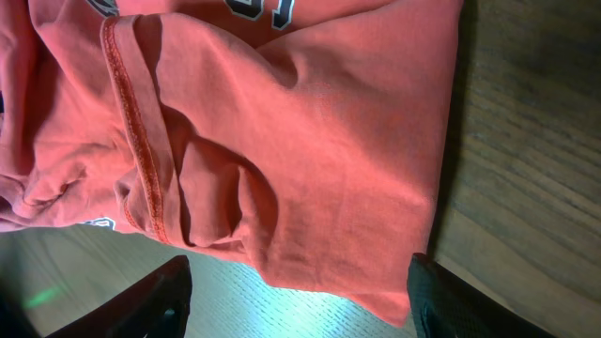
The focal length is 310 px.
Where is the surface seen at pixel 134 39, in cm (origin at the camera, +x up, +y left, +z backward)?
(6.9, 8.8, -16.4)

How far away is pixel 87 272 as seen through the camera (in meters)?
0.325

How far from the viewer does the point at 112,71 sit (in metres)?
0.168

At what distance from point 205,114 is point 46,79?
0.189 meters

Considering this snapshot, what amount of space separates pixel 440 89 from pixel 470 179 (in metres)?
0.051

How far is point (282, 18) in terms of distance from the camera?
0.182 metres

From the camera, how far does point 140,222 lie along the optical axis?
0.194 meters

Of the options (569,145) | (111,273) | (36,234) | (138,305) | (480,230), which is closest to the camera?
(138,305)

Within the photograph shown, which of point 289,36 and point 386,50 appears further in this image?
point 289,36

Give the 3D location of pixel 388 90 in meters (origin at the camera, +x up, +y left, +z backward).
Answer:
(0.039, -0.046, -0.154)

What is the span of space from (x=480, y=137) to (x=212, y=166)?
149 millimetres

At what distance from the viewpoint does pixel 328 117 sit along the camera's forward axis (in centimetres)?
15.7

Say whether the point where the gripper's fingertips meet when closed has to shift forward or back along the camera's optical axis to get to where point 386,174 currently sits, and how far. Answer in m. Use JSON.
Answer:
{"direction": "forward", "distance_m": 0.063}

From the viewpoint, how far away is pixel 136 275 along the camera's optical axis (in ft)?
0.953

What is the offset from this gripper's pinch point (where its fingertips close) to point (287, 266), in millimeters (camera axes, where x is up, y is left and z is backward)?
(-28, 6, -99)

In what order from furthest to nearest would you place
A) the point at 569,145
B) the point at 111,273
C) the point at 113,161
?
the point at 111,273, the point at 113,161, the point at 569,145

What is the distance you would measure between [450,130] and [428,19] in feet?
0.187

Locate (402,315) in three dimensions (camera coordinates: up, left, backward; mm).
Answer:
(-90, -63, -183)

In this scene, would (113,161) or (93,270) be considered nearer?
(113,161)

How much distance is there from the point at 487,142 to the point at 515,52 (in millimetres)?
44

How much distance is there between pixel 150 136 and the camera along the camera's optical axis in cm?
17.9

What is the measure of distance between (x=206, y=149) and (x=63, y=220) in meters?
0.198

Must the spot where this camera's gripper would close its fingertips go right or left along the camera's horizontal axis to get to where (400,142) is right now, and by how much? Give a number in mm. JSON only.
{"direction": "right", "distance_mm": 52}

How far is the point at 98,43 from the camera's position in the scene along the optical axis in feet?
0.759

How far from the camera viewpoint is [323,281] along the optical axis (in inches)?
7.45

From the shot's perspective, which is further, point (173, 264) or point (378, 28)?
point (378, 28)

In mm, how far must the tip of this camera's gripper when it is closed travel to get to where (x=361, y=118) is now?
91
